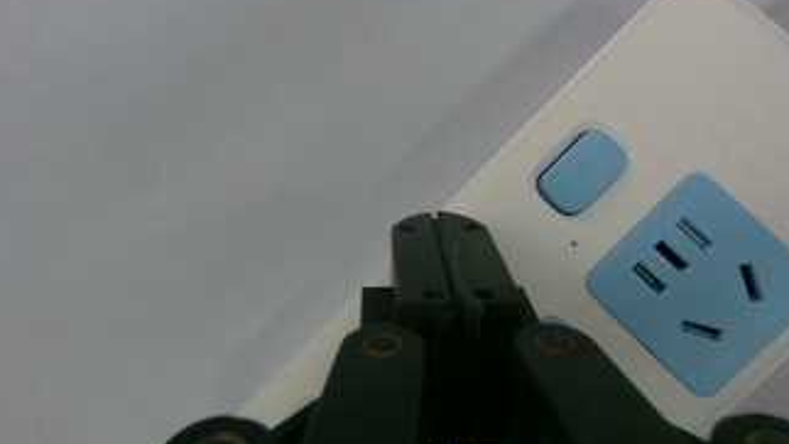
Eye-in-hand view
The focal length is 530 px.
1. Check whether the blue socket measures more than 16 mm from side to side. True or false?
True.
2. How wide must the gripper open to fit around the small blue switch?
I'd estimate 12 mm.
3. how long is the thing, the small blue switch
19 mm end to end.
